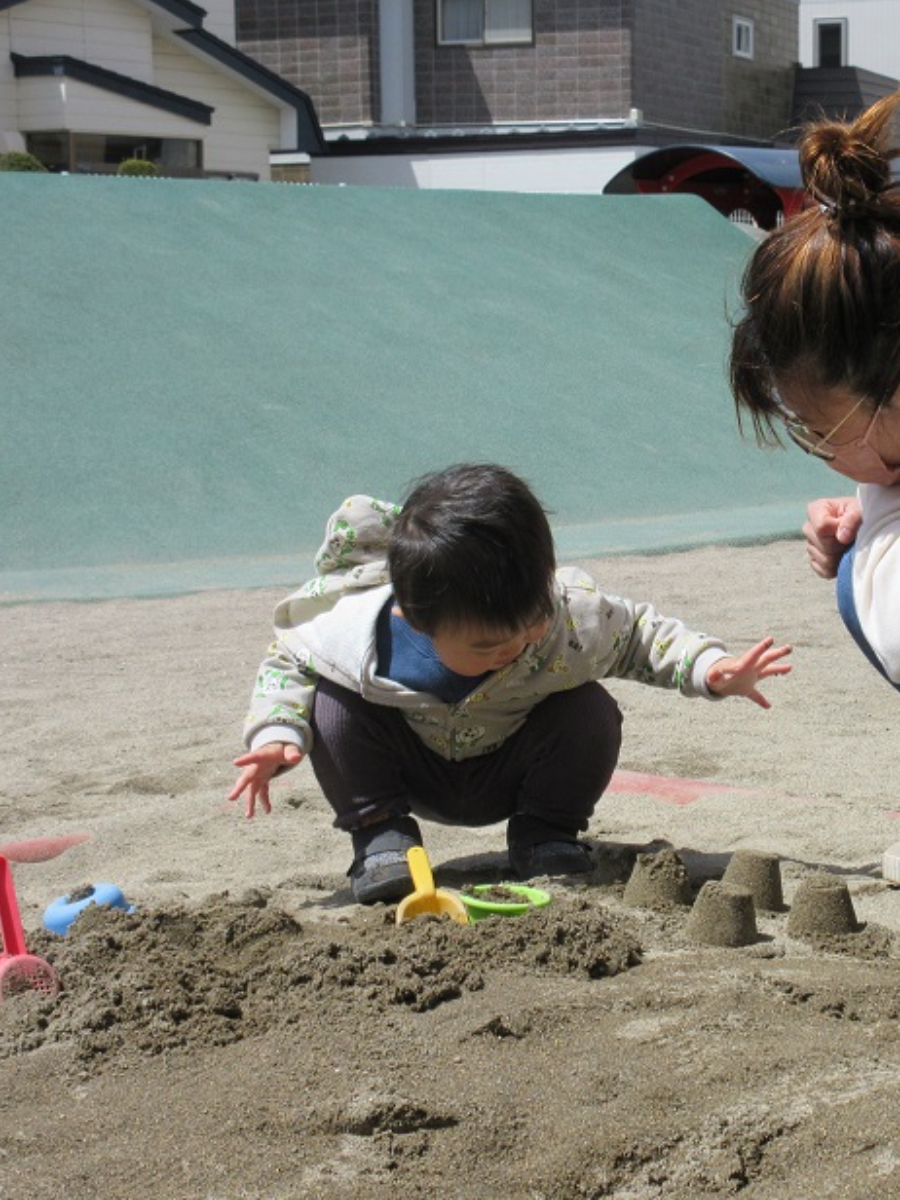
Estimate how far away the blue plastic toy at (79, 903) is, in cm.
267.6
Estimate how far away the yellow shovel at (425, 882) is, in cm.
264.5
